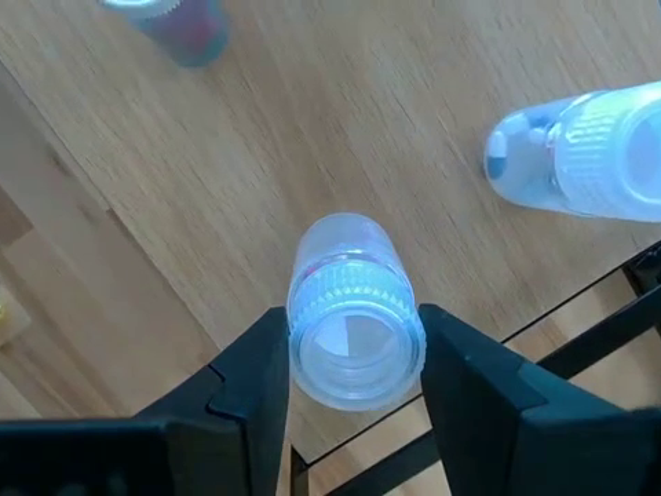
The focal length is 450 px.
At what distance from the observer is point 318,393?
0.308 feet

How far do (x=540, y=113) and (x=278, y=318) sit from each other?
102mm

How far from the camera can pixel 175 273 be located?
15.9cm

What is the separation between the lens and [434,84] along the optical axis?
156 millimetres

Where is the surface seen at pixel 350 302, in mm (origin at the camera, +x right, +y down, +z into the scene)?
(4, 11, 90)

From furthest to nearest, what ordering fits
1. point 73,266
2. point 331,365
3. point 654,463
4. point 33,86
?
point 73,266
point 33,86
point 331,365
point 654,463

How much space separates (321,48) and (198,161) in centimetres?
5.7

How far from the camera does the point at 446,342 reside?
8.5cm

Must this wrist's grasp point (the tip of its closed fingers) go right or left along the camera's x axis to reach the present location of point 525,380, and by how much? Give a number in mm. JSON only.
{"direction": "right", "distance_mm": 24}

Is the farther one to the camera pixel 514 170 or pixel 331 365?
pixel 514 170

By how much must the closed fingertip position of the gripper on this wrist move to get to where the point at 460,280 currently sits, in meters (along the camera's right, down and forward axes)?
(0.043, -0.006, 0.061)

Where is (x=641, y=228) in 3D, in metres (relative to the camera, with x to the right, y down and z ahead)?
(0.118, -0.008, 0.173)

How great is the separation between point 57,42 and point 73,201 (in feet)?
0.566

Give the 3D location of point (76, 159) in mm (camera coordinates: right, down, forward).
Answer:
(-87, -30, 148)

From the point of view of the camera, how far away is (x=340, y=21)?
0.488ft

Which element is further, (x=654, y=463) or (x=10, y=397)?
(x=10, y=397)

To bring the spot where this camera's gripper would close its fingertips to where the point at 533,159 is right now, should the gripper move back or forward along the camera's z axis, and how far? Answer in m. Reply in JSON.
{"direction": "forward", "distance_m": 0.024}

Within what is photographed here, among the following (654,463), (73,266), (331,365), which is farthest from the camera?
(73,266)

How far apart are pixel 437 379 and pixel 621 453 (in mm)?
44

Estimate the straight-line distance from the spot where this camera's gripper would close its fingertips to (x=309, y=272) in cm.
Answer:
1.8

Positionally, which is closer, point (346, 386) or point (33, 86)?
point (346, 386)

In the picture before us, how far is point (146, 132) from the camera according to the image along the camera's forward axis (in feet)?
0.489

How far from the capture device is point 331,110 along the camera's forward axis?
15.4cm

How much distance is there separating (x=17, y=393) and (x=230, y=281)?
25.6 centimetres

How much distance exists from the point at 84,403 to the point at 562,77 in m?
0.349

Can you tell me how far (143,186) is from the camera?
0.152 meters

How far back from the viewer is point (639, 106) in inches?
4.04
